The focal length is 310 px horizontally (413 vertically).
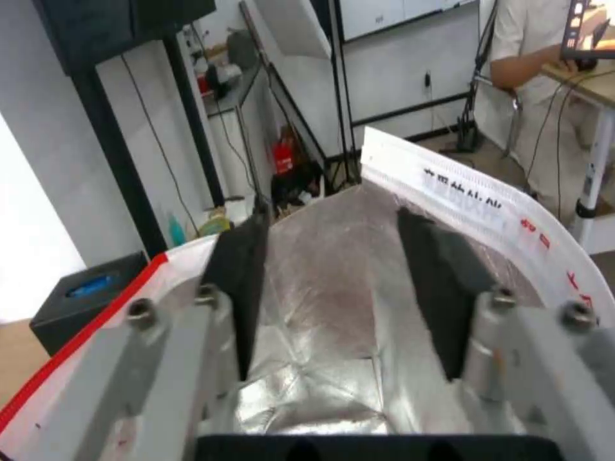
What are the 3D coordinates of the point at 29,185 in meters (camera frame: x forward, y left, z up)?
(0.673, 0.597, 0.073)

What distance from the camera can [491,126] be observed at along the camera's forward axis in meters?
1.654

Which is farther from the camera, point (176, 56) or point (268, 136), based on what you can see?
point (268, 136)

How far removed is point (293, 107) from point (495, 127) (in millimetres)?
1501

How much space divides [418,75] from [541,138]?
1337mm

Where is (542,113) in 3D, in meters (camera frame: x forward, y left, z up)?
(1.388, -1.048, 0.391)

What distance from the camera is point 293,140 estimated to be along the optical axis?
279.7cm

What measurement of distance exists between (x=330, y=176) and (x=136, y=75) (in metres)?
1.847

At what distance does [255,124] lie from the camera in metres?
2.241

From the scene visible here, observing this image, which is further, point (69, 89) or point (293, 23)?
point (293, 23)

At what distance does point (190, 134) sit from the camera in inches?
53.33

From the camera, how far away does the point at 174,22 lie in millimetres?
955

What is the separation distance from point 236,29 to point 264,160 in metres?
0.810

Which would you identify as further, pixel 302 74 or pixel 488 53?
pixel 302 74

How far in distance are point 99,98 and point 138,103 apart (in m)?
0.318

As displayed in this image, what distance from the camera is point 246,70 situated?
223.6 centimetres

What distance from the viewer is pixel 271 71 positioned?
244.8 centimetres

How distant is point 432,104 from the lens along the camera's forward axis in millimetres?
2658

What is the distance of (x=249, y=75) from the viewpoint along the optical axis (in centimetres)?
215.9

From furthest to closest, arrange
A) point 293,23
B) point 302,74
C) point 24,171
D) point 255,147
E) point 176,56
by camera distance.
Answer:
point 302,74, point 255,147, point 293,23, point 176,56, point 24,171

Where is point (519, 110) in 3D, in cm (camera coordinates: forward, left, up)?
(144.7, -98.4, 41.9)

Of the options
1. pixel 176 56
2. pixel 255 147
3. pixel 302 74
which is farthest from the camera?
pixel 302 74

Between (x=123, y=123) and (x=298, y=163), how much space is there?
1.890 m
